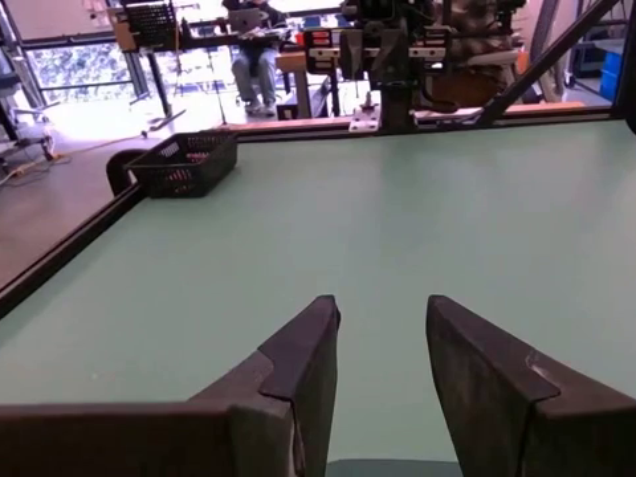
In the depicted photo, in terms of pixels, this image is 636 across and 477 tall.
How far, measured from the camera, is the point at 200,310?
38.3cm

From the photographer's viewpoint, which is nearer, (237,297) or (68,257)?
(237,297)

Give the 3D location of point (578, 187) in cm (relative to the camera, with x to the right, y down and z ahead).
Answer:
(31.3, -6.1, 49.6)

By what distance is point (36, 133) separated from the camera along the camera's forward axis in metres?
3.623

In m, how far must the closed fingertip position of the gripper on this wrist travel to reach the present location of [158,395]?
0.250

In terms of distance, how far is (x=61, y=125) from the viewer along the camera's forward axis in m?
3.704

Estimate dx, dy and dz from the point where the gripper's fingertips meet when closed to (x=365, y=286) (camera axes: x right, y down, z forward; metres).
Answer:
(0.026, 0.023, 0.273)

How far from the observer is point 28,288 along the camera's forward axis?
44.1cm

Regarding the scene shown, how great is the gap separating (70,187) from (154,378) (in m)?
3.198

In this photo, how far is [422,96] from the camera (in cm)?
70.8

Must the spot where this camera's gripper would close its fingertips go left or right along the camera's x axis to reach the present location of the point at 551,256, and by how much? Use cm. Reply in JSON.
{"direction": "right", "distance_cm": 20.1}

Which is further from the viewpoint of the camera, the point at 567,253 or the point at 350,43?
the point at 350,43

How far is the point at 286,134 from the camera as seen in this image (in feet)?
2.598

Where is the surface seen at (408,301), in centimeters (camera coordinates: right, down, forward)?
(7.7, 5.3, 35.8)

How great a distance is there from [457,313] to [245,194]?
52.7 cm

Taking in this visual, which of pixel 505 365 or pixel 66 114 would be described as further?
pixel 66 114

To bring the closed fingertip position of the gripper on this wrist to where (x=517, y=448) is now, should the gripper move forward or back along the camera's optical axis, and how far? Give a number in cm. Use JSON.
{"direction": "back", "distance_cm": 4.8}

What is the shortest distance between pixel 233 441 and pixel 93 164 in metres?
3.718

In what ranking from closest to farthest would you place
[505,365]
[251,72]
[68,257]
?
[505,365] < [68,257] < [251,72]

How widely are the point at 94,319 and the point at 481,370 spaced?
1.283ft

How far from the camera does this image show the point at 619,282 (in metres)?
0.340

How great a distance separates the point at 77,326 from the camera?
384 mm

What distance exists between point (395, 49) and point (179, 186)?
33.8 cm

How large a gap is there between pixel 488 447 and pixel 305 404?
0.033 meters

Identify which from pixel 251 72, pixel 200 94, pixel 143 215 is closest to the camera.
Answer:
pixel 143 215

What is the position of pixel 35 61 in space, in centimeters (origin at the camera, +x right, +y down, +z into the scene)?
(-221.6, -138.8, 347.7)

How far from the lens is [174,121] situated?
3525 mm
